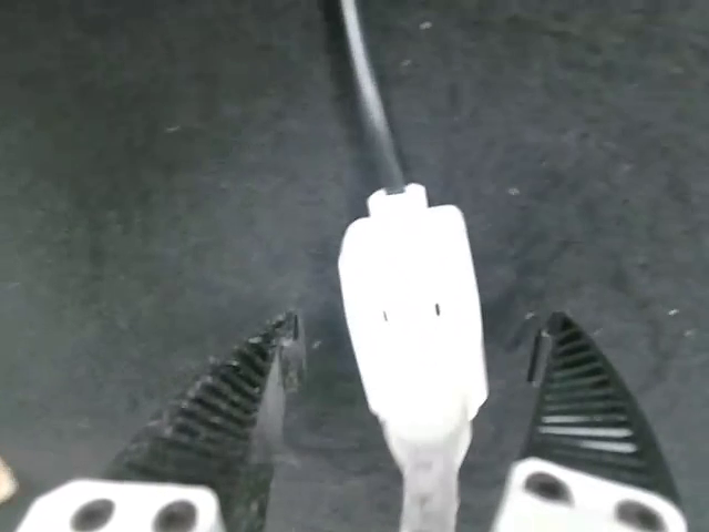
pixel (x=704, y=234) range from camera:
5 inches
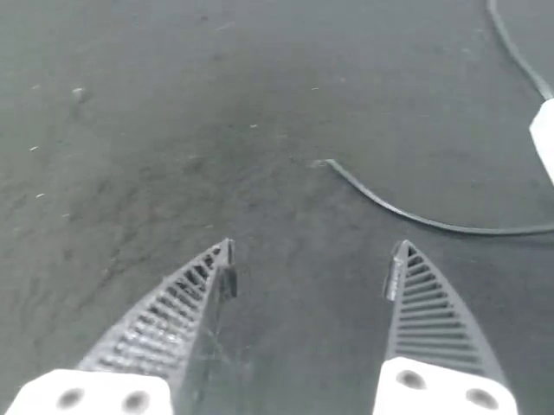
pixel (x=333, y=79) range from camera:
10 inches
